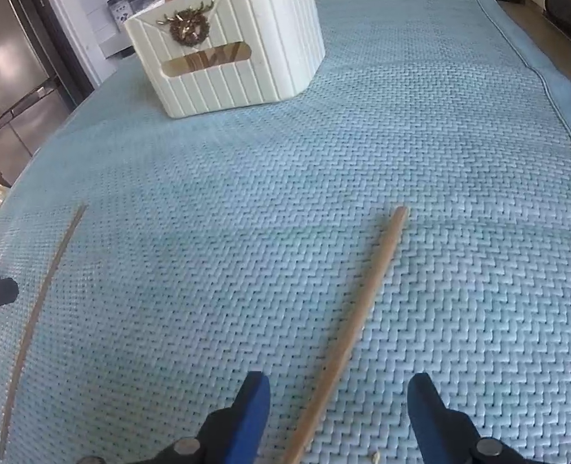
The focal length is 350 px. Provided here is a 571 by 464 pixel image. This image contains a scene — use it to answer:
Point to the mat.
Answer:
(484, 179)

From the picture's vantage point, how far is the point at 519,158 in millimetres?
193

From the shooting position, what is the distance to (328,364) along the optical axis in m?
0.145

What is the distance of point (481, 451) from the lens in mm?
58

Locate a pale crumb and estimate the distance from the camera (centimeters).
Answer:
[375, 457], 11.2 centimeters

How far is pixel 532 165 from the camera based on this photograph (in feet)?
0.610

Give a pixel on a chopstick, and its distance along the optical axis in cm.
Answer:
(337, 360), 14.5 cm

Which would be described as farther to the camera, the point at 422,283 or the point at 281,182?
the point at 281,182

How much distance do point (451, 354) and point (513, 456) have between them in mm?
80

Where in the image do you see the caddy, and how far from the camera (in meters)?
(241, 49), 0.271 meters

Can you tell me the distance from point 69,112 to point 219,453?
117.5cm

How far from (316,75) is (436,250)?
23.9 cm

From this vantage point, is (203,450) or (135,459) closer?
(203,450)

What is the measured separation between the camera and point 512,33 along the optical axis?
343mm

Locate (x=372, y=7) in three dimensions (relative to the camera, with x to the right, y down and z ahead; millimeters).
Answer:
(125, -383, 479)

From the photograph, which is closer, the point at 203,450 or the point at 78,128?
the point at 203,450

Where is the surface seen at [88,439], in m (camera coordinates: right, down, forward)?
(-0.120, 0.111, 0.150)

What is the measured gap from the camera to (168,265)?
213mm

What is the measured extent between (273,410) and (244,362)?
0.093 feet

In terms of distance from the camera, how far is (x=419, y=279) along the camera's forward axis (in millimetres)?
158

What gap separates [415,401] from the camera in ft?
0.311
